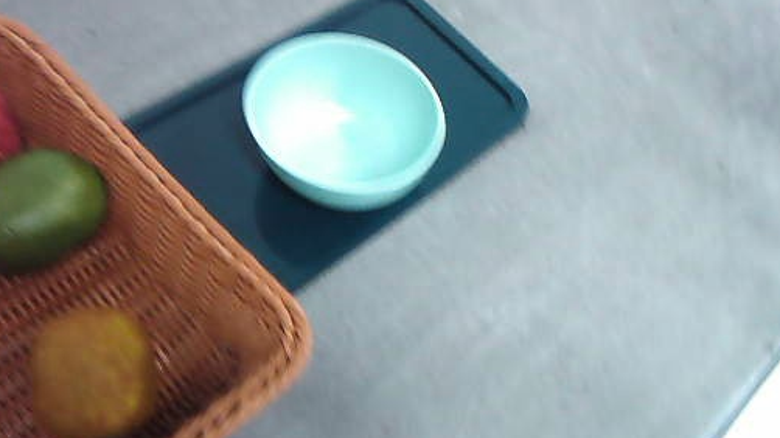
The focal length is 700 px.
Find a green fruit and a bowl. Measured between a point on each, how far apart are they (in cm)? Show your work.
Green fruit: pixel (42, 194), depth ≈ 37.1 cm
Bowl: pixel (344, 115), depth ≈ 49.8 cm
Offset across the image ≈ 15.2 cm
Depth offset = 49.8 - 37.1 = 12.7 cm
Distance = sqrt(offset across the image^2 + depth offset^2) = sqrt(15.2^2 + 12.7^2) = 19.8 cm
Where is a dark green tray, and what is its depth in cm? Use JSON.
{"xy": [195, 131], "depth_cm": 47.5}
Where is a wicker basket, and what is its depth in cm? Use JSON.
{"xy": [229, 333], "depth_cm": 40.0}
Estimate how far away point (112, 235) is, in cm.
42.0
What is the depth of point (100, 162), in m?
0.405
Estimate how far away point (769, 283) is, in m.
0.533
